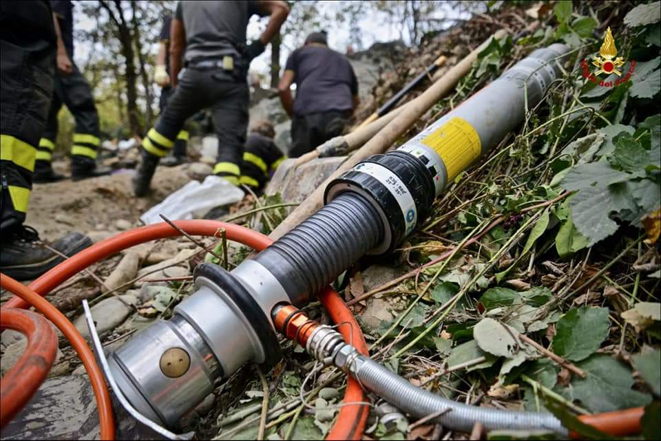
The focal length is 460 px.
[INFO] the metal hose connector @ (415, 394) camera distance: 51.5 cm.
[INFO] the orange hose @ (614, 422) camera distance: 44.7 cm.
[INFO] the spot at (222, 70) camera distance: 172.3 cm.
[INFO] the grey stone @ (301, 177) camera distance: 118.4 cm.
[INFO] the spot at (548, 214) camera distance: 70.5 cm.
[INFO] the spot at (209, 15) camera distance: 172.2 cm.
